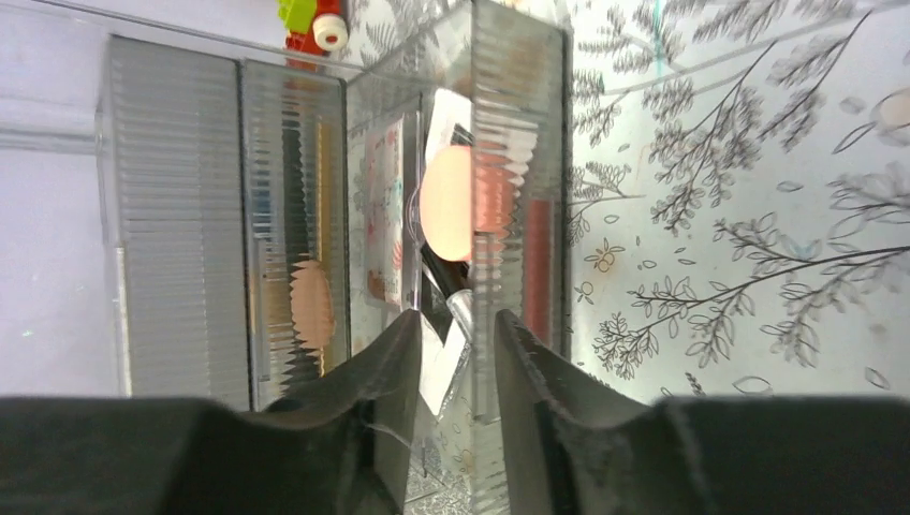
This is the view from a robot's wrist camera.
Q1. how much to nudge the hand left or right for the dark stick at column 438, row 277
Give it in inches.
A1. left: 0.4

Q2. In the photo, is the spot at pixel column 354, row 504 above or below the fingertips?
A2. below

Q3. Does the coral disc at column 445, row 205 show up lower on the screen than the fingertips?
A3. no

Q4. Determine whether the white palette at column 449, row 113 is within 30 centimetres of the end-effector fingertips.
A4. yes

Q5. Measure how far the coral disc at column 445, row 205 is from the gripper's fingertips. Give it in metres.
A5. 0.090

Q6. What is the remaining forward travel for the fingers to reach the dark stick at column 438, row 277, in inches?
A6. 2.8

